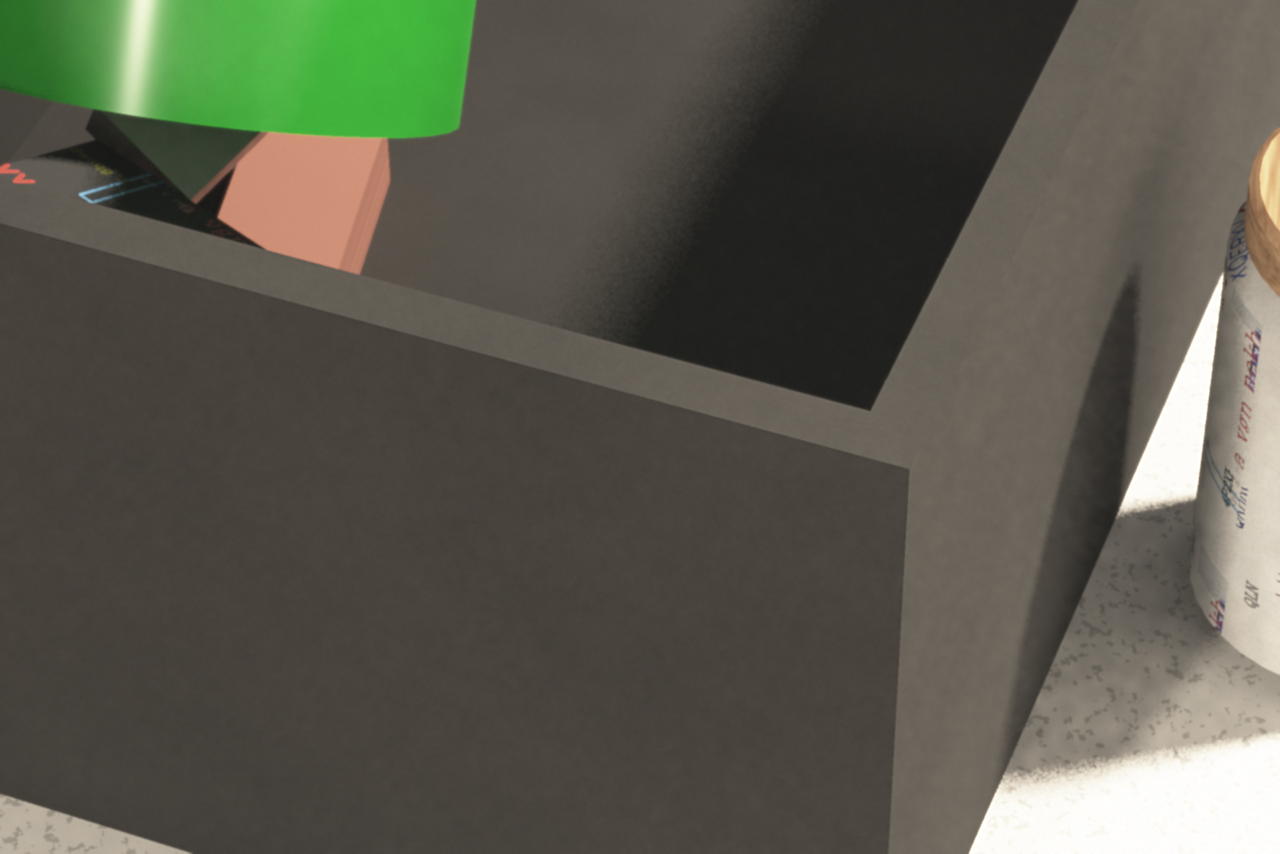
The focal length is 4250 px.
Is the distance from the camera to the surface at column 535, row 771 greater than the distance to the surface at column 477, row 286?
No
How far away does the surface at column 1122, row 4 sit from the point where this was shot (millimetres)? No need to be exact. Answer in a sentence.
Its depth is about 823mm.
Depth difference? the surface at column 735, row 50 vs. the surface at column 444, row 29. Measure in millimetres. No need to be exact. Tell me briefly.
About 182mm further away.
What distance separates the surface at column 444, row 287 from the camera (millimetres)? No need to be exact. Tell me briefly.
Around 1013mm.
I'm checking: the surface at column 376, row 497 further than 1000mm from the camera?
No
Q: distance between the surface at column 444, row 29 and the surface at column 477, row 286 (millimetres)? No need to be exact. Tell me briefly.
Just about 130mm.
